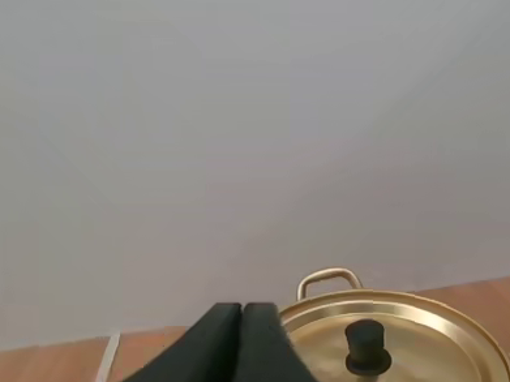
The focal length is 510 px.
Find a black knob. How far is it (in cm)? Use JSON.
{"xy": [369, 360], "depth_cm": 29.9}
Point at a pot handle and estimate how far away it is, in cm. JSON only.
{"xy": [331, 273], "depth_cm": 40.2}
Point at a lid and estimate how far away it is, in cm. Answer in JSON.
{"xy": [410, 363], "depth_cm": 30.9}
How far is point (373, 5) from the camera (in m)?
0.433
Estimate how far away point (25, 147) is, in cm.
44.2
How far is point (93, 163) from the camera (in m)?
0.453
